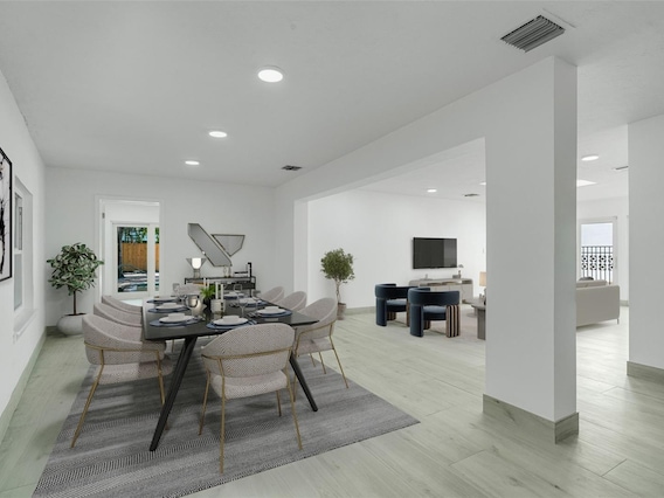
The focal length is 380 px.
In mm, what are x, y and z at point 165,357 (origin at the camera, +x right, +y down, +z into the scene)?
(-1311, 854, 3062)

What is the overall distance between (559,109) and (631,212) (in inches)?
83.1

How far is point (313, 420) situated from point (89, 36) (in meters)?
2.95

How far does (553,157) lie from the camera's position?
97.2 inches

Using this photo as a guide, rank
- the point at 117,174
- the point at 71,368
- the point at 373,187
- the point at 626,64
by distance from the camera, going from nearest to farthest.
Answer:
the point at 626,64
the point at 71,368
the point at 117,174
the point at 373,187

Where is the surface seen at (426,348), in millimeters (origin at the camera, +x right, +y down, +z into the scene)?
(1246, 1319, 4984)

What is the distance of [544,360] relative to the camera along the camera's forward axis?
8.26 feet

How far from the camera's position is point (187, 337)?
2561mm

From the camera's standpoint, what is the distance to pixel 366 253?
811 centimetres

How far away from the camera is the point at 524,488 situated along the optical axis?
202 centimetres

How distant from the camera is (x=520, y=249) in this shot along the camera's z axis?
269 centimetres

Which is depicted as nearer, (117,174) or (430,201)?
(117,174)

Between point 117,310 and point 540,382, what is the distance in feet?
12.8

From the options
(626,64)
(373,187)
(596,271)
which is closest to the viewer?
(626,64)

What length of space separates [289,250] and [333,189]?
1.88 m

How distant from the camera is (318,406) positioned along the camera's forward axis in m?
3.13

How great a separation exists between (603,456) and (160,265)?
6.47 m

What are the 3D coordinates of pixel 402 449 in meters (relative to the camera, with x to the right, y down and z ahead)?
(0.46, 1.30, 2.45)

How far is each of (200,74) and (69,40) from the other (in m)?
0.78

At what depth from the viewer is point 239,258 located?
7.33m

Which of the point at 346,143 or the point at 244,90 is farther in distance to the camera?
the point at 346,143

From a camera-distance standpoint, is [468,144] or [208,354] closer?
[208,354]

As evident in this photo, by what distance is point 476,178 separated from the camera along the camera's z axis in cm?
661
